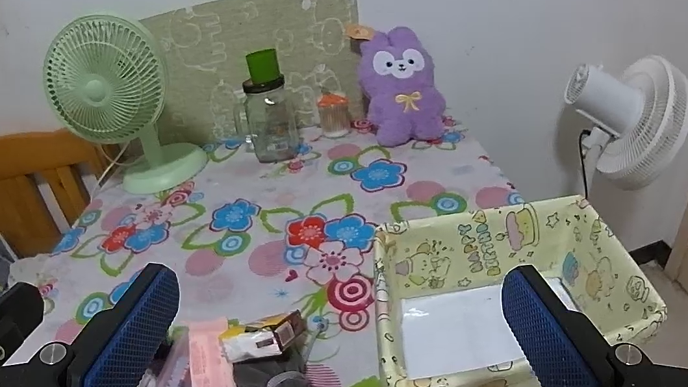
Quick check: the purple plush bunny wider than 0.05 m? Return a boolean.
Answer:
true
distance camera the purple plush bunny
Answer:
0.660 m
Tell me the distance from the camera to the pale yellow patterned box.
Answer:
0.327 m
